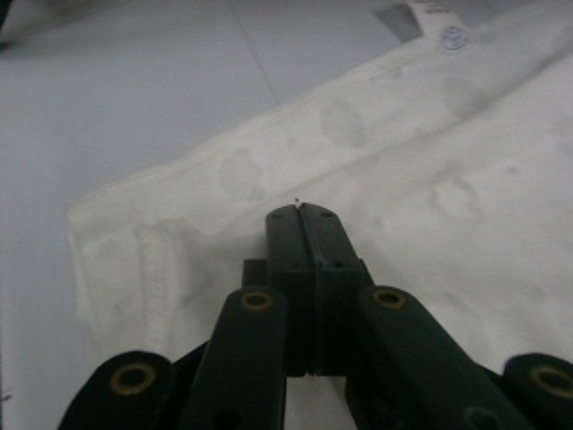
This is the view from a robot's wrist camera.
Q: What's the distance to pixel x=45, y=99 from the camera position (mm)? Return JSON.
A: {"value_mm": 151}
Q: Range to pixel x=72, y=382 (mm)? Return JSON.
A: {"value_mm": 108}
Q: Can you tell how far pixel x=274, y=63 is from the camera (mm)? Return JSON.
A: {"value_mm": 151}
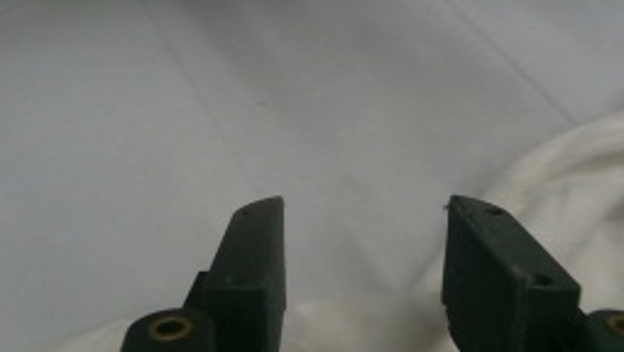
Q: What's the distance to pixel x=593, y=28 from the camera position (mm)? Return JSON.
A: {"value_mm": 178}
Q: Range to pixel x=50, y=23 (mm)? Return JSON.
A: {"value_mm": 207}
Q: Can you tell how far pixel x=133, y=45 is from the camera (mm)? Return JSON.
A: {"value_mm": 196}
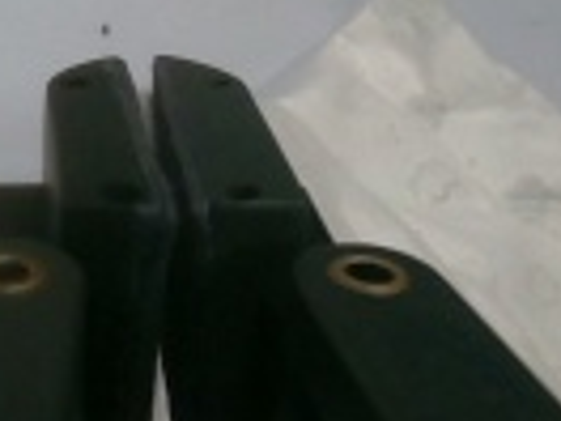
Q: What's the distance to pixel x=82, y=31 from the camera position (mm)? Return JSON.
A: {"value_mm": 270}
Q: Range to pixel x=516, y=338 (mm)? Return JSON.
A: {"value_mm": 282}
Q: Can you tell how far pixel x=320, y=338 is from the camera (mm)? Return JSON.
A: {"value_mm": 76}
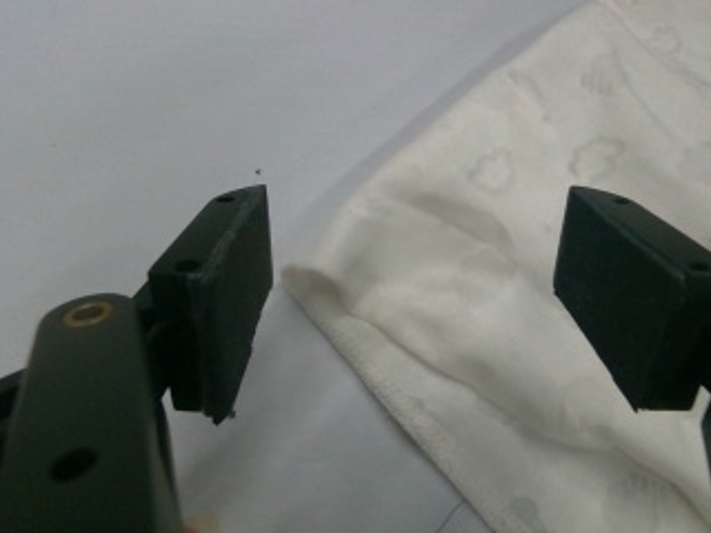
Q: What's the distance to pixel x=552, y=214 from the camera position (mm)? Return JSON.
A: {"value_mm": 155}
Q: Range to pixel x=485, y=72 (mm)? Return JSON.
A: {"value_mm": 174}
Q: Can you tell how far pixel x=643, y=491 is from the camera (mm)? Return JSON.
A: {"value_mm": 128}
